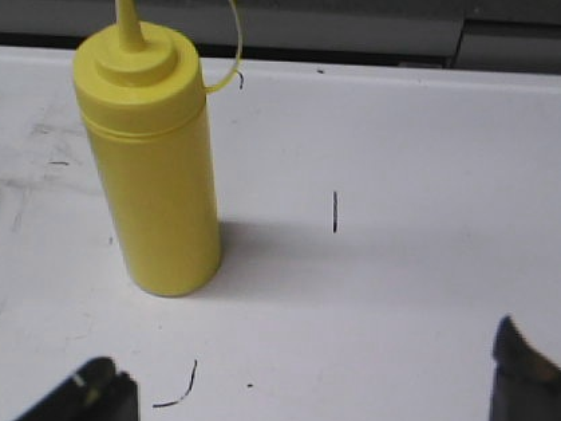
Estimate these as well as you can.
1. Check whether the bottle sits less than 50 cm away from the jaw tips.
yes
